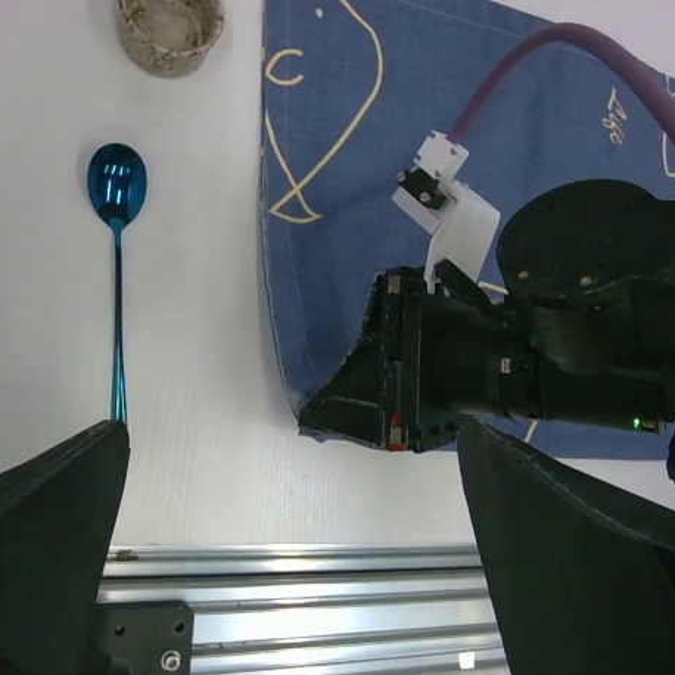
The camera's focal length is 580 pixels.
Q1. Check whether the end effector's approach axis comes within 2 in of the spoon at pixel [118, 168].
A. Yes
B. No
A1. B

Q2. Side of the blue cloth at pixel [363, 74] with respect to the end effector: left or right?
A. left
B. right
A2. B

